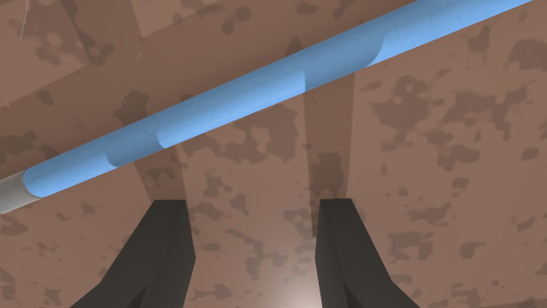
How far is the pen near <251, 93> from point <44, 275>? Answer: Around 3 inches, point to point.
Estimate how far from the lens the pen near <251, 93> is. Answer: It's 2 inches away.
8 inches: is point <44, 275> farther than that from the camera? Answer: no
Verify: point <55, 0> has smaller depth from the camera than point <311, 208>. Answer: yes
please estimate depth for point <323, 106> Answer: I'd estimate 3 inches.
